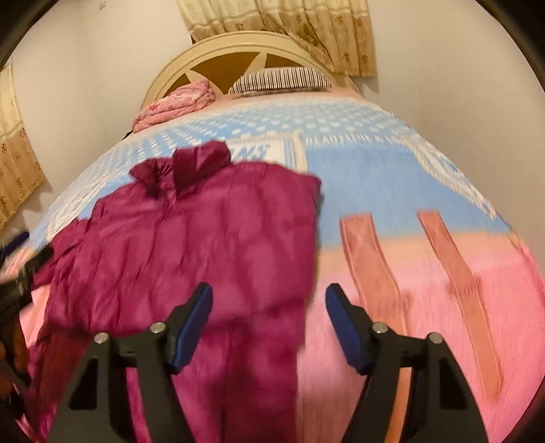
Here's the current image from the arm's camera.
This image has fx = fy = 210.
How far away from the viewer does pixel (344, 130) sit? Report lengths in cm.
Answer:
48.4 cm from the camera.
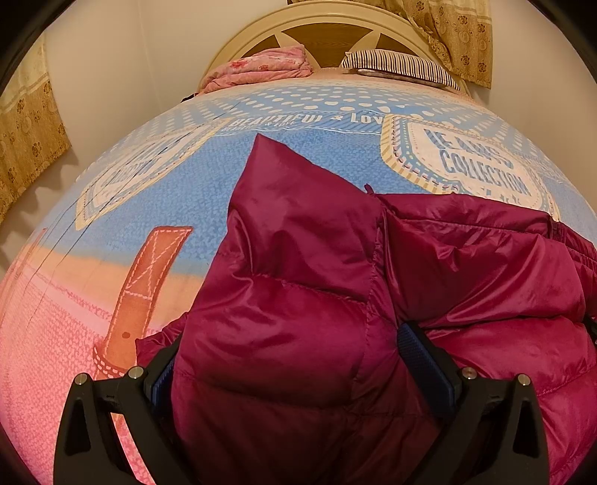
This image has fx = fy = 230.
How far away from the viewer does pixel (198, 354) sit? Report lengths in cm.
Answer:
6.9 cm from the camera.
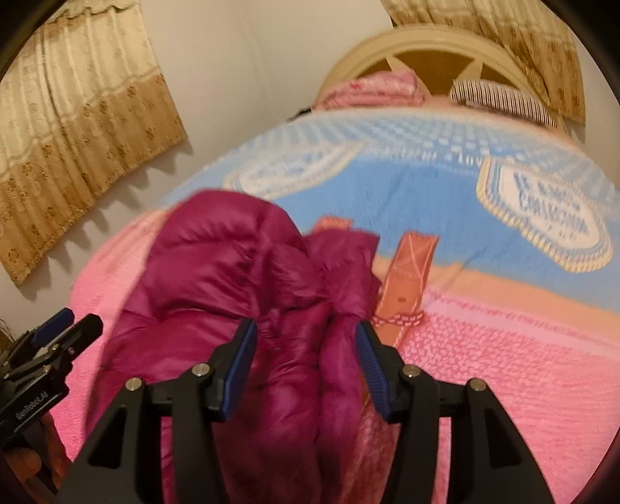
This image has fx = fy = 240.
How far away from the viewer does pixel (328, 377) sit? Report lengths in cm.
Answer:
11.2 cm from the camera.
